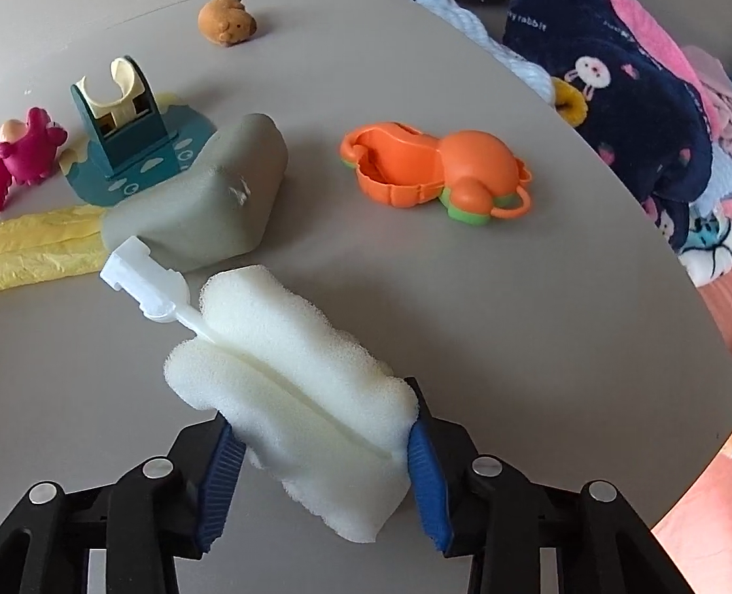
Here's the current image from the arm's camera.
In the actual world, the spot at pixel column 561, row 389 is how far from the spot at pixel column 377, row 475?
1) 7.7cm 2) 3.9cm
1
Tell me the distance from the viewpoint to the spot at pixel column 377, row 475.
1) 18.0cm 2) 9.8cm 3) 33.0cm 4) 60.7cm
2
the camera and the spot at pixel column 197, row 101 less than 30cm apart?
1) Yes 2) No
1
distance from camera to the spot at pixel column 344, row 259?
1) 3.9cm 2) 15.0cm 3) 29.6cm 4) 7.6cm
2
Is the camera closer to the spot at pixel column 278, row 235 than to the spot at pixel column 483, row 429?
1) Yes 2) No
2
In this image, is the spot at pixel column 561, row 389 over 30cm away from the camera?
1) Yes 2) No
2
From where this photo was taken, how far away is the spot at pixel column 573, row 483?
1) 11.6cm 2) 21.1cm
1
